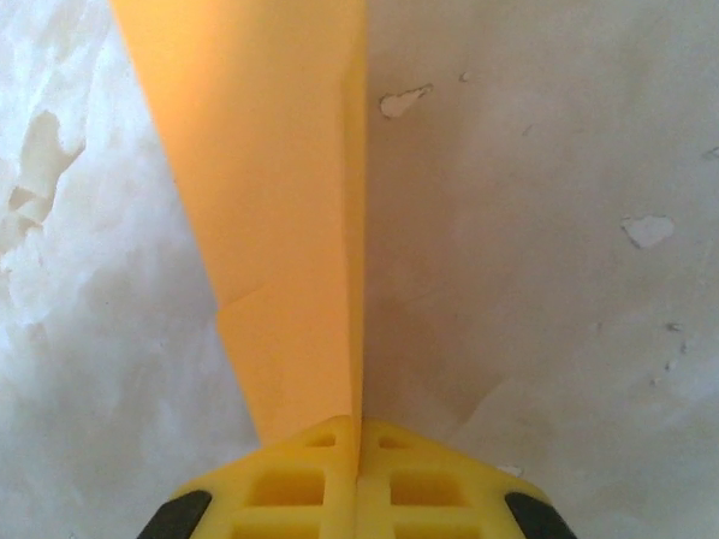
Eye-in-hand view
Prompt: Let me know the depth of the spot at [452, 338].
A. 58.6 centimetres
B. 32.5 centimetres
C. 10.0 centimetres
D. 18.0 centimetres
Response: C

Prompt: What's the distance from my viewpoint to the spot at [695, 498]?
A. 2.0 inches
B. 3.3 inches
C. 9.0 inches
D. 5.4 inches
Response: B

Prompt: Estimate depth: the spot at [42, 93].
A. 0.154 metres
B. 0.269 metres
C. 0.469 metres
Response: A

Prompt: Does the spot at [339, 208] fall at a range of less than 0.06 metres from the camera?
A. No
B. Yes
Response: A

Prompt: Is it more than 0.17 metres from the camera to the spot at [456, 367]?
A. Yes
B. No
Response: B

